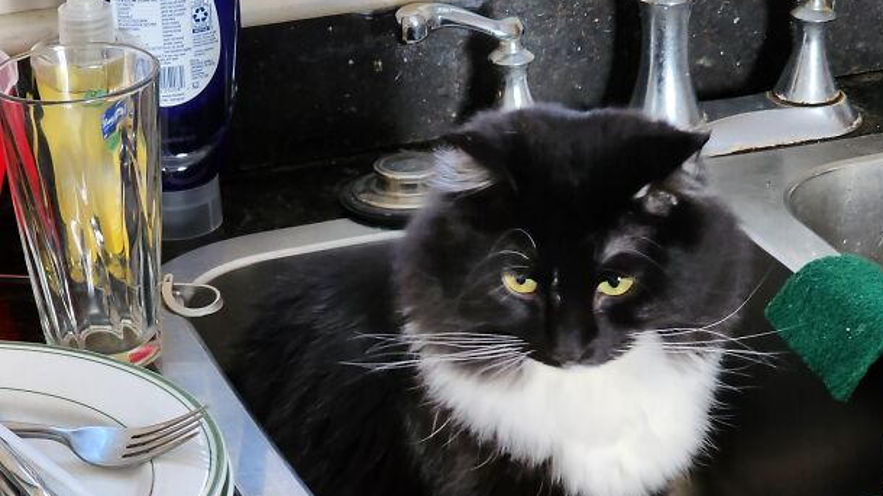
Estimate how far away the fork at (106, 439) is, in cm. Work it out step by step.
Edge pixels: (8, 429), (205, 414)
Physical size ≈ 10.5 cm
Size in the image = sqrt((205 - 8)^2 + (429 - 414)^2) = 198 px
Focal length ≈ 1660 px
Depth = focal length * physical size / size in the image = 1660 * 10.5 / 198 = 88.0 cm
